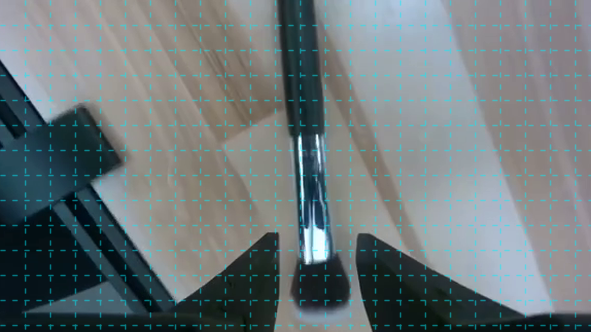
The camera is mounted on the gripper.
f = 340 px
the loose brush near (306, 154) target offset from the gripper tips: Left by 0.2 inches, then up by 1.1 inches, then forward by 0.3 inches.
